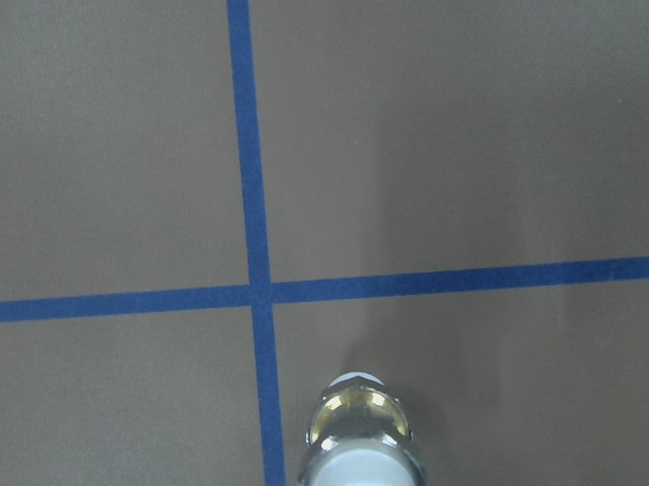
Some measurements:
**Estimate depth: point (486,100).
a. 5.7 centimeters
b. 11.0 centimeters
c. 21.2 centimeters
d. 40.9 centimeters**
c

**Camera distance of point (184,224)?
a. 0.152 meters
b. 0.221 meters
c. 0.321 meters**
b

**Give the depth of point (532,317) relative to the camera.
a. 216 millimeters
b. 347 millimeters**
a

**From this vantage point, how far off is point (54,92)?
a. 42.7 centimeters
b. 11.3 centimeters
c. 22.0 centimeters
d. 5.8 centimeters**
c

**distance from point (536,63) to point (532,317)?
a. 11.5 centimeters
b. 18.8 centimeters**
a

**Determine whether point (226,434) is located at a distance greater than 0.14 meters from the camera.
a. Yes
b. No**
a

